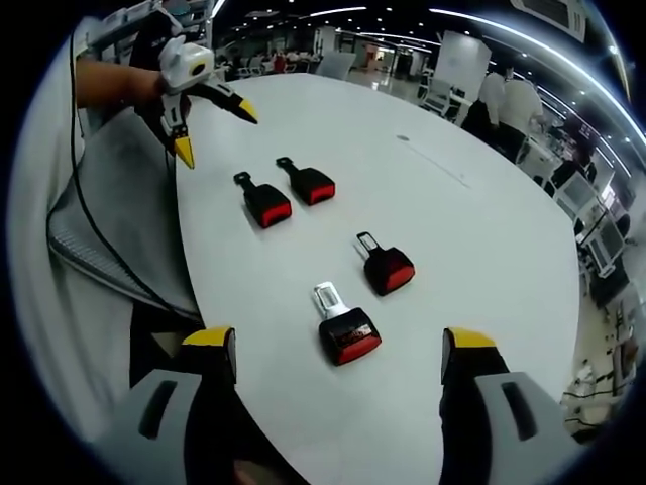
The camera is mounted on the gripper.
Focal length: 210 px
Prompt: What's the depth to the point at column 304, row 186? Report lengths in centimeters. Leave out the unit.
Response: 32.9

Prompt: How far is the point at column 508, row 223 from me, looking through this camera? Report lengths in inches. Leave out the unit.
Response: 16.1

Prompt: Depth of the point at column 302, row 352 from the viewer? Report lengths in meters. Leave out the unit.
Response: 0.196

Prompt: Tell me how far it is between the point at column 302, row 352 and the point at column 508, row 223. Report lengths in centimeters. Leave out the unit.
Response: 56.1

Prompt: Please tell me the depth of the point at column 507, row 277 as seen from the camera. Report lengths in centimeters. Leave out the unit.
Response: 29.0

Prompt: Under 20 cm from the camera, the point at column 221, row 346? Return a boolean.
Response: True

